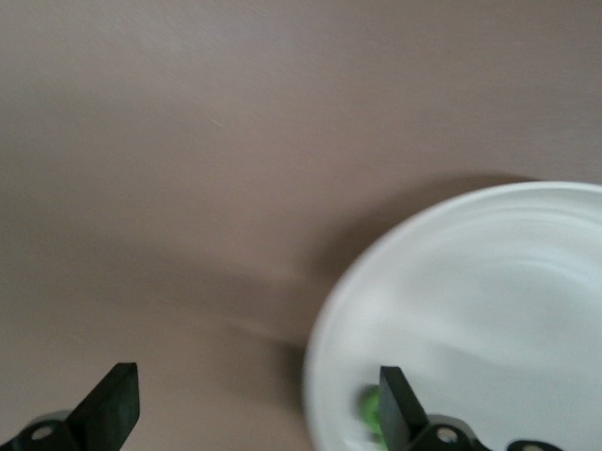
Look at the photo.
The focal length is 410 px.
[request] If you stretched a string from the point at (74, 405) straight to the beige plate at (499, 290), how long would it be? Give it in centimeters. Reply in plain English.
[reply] The vector from the point at (74, 405) to the beige plate at (499, 290) has a length of 25.0 cm.
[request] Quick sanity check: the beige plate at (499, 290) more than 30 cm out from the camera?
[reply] nope
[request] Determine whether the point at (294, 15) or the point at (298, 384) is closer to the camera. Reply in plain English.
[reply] Comparing how far the point at (294, 15) and the point at (298, 384) are from the camera, the nearer is the point at (294, 15).
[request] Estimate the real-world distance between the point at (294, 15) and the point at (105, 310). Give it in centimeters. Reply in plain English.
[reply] The Euclidean distance from the point at (294, 15) to the point at (105, 310) measures 18.4 cm.
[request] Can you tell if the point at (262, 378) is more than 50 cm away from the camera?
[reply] nope
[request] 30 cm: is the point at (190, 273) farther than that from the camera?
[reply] nope
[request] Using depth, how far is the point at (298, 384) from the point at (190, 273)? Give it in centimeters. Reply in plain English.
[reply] In the real scene, the point at (298, 384) and the point at (190, 273) are separated by 8.5 cm, point to point.
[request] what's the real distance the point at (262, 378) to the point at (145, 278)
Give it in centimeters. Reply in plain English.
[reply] The point at (262, 378) and the point at (145, 278) are 8.5 cm apart.
